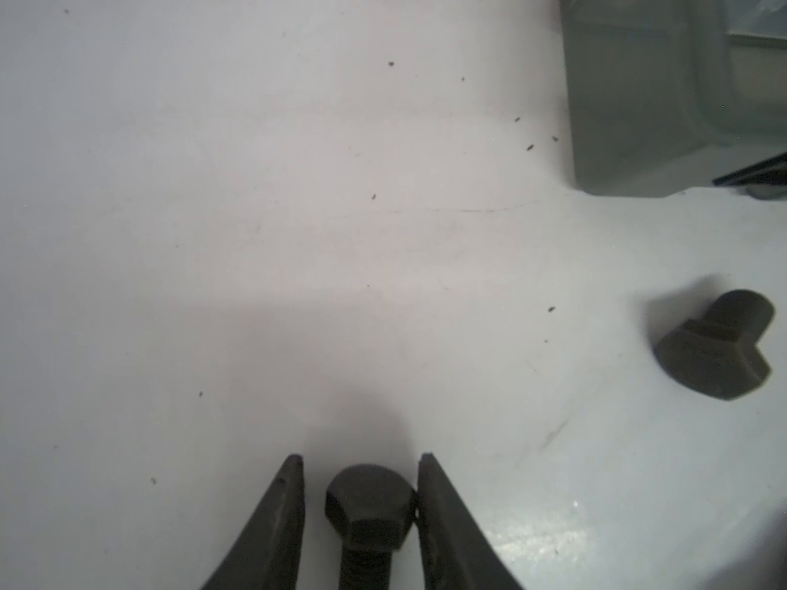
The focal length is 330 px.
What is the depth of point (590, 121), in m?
0.104
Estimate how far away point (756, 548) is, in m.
0.107
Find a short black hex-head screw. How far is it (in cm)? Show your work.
Location: (369, 496)
Edge pixels: (333, 527), (410, 527)
Size in the image = 410 − 333 = 77 px
Physical size ≈ 2.0 cm
Depth = focal length × physical size / size in the image = 330 × 2.0 / 77 = 8.6 cm
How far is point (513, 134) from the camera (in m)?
0.117
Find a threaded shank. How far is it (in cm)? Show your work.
Location: (365, 566)
Edge pixels: (340, 568), (390, 573)
Size in the image = √((390 − 340)² + (573 − 568)²) = 50 px
Physical size ≈ 1.3 cm
Depth = focal length × physical size / size in the image = 330 × 1.3 / 50 = 8.6 cm
